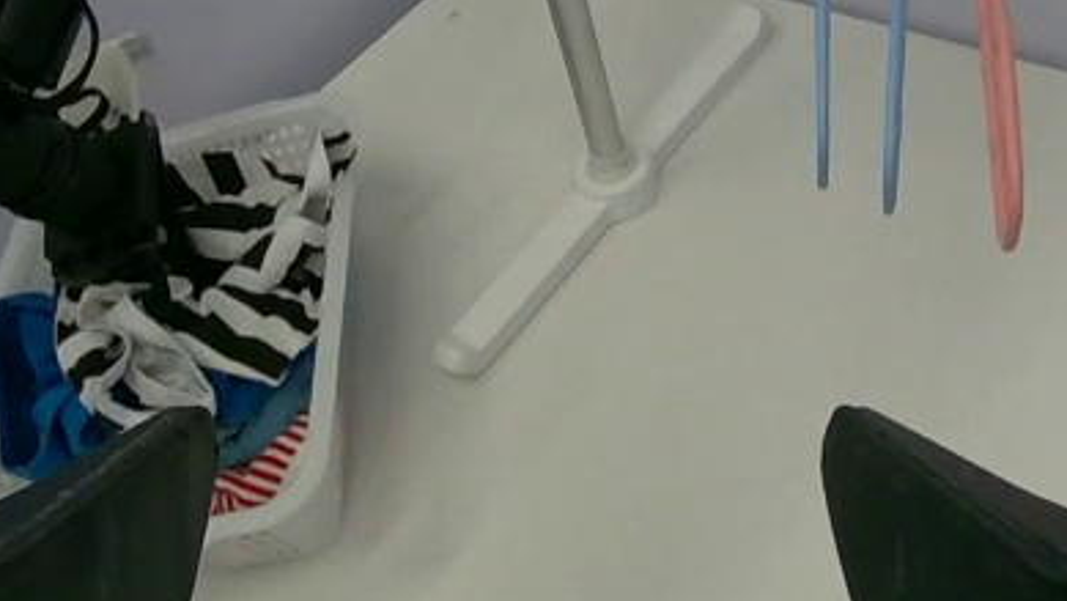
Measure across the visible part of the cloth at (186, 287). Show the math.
True span ~ 15.6 cm
Endpoints: (57, 306), (323, 268)
Apparent span = sqrt((323 - 57)**2 + (306 - 268)**2) = 269 px
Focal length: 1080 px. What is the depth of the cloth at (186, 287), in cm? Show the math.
Depth = focal length * true span / apparent span = 1080 * 15.6 / 269 = 62.6 cm
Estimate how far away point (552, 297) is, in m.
0.721
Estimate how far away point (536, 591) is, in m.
0.589
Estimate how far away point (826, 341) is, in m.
0.639
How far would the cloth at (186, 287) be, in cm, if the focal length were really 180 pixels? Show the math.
Depth = focal length * true span / apparent span = 180 * 15.6 / 269 = 10.4 cm
